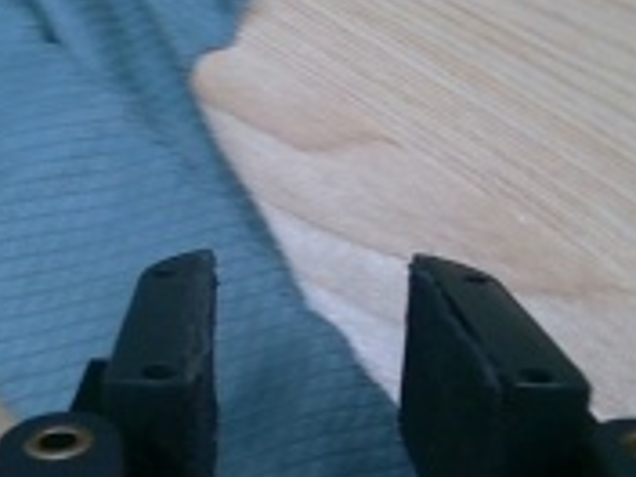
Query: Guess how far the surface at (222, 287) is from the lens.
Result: 4.6 inches.
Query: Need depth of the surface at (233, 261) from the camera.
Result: 4.7 inches.
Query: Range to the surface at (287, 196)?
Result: 5.9 inches.
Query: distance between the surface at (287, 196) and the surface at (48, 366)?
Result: 2.3 inches.
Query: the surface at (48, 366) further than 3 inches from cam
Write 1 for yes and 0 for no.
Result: 1
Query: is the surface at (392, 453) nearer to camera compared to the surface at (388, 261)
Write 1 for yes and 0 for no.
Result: 1
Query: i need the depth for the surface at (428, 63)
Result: 6.7 inches.
